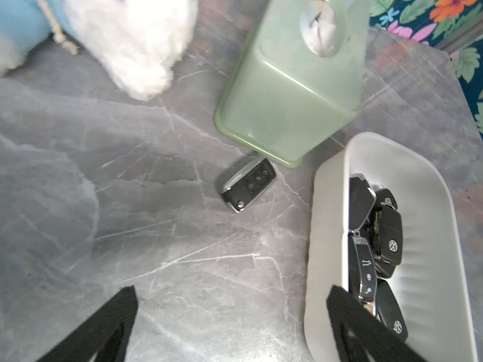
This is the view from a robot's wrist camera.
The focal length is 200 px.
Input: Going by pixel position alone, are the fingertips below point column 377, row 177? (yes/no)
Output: Yes
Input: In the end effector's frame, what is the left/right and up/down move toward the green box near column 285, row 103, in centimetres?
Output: Right by 4.2 cm, then up by 6.6 cm
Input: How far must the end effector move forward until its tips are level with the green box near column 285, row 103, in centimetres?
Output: 12.2 cm
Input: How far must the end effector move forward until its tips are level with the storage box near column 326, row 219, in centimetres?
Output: 10.9 cm
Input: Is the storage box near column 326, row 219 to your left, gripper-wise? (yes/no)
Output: No
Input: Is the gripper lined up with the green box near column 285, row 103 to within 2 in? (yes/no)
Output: No
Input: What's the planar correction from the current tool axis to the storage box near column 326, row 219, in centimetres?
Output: Right by 9.4 cm, then down by 4.0 cm
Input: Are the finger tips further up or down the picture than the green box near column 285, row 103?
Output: Down
